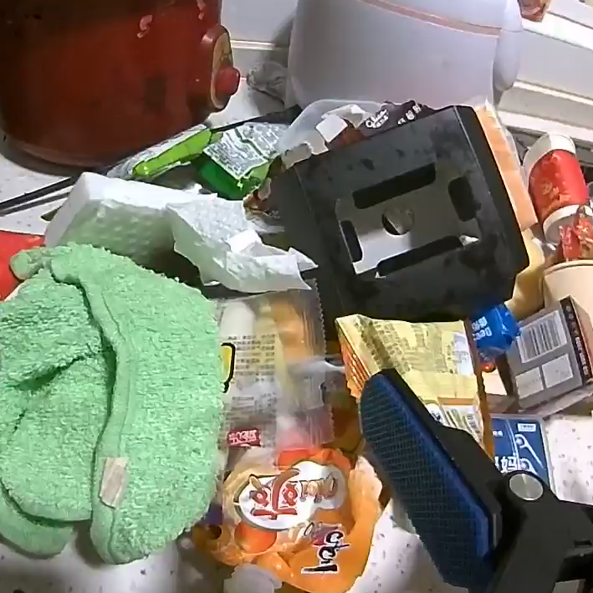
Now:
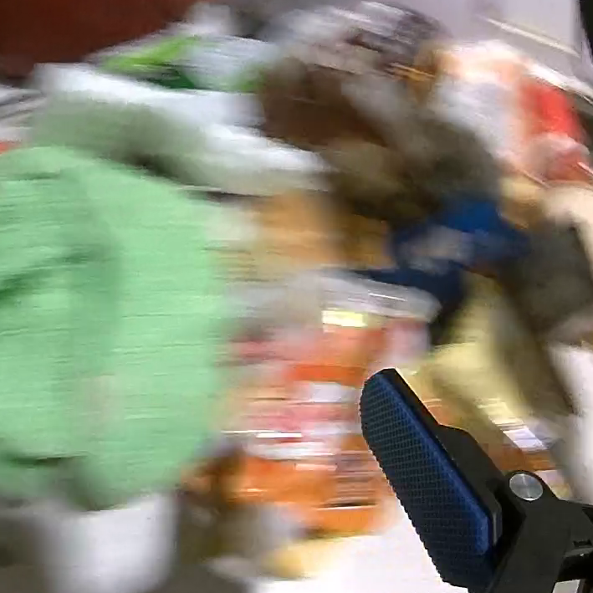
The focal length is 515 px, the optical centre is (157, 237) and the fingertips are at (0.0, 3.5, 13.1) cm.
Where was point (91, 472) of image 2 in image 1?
[102, 533]
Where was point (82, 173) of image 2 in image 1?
[102, 277]
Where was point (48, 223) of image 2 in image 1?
[70, 324]
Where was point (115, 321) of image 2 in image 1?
[124, 410]
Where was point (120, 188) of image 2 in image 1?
[135, 291]
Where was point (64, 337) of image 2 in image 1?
[82, 421]
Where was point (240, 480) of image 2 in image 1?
[234, 546]
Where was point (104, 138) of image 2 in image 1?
[123, 241]
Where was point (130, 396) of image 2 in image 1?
[133, 474]
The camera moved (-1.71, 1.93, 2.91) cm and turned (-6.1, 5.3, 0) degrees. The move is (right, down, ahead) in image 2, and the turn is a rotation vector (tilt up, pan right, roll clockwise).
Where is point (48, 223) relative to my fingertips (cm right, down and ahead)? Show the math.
Same point in image 1: (70, 324)
Lens distortion: small
With the camera's turn undone = (70, 324) rotated by (6.1, -5.3, 0) degrees = (21, 270)
Parallax in y = 270 - 223 = 47 px
Pixels from centre = 270 - 237 = 33 px
Depth = (focal length · move down - pixels from centre · move ahead) / parallax = (515 · 1.93 - 33 · 2.91) / 47 = (993.95 - 96.03) / 47 = 897.92 / 47 = 19.1 cm
Right of the camera = (x - centre x) · depth / focal length = (48 - 157) · 19.1 / 515 = -4.0 cm
Down from the camera = (y - centre y) · depth / focal length = (223 - 237) · 19.1 / 515 = -0.5 cm
Offset = (right, down, depth) - fingertips = (-4.0, -0.5, 19.1) - (0.0, 3.5, 13.1) = (-4.0, -4.0, 6.0) cm
Would the fingertips close on that exact spot? no
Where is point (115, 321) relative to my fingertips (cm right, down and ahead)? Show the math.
Same point in image 1: (124, 410)
Lens distortion: small
With the camera's turn undone = (124, 410) rotated by (6.1, -5.3, 0) degrees = (77, 352)
Parallax in x = 77 - 115 = -38 px
Pixels from centre = 77 - 157 = -80 px
Depth = (focal length · move right - pixels from centre · move ahead) / parallax = (515 · (-1.71) - (-80) · 2.91) / (-38) = (-880.65 - (-232.8)) / (-38) = -647.85 / (-38) = 17.0 cm
Right of the camera = (x - centre x) · depth / focal length = (115 - 157) · 17.0 / 515 = -1.4 cm
Down from the camera = (y - centre y) · depth / focal length = (321 - 237) · 17.0 / 515 = 2.8 cm
Offset = (right, down, depth) - fingertips = (-1.4, 2.8, 17.0) - (0.0, 3.5, 13.1) = (-1.4, -0.7, 3.9) cm
Would the fingertips close on that exact spot? no
